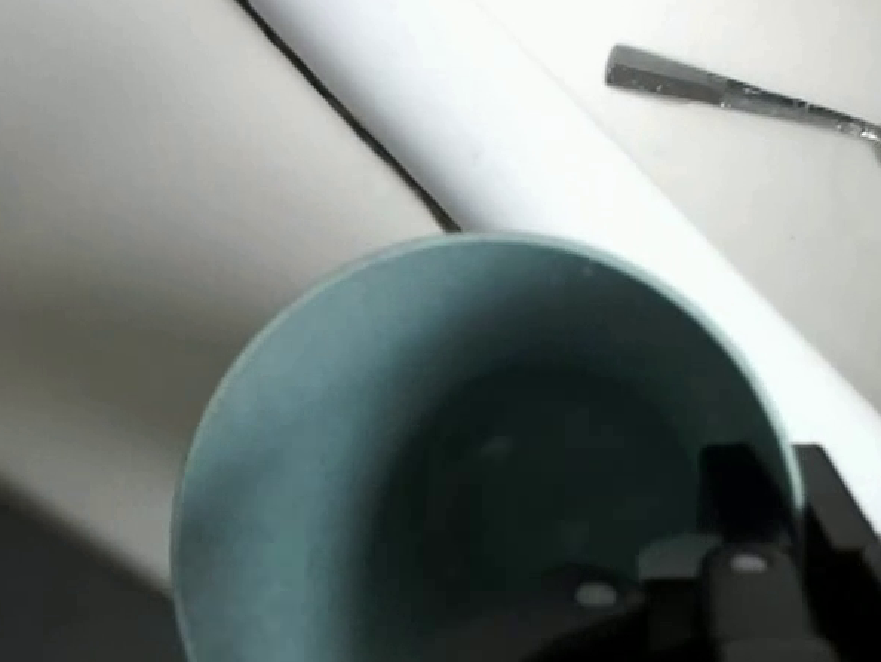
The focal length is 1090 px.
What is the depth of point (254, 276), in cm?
28.1
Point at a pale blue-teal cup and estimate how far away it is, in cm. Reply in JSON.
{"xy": [463, 416], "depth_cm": 22.6}
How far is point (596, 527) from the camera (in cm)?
23.6
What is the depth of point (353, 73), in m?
0.276
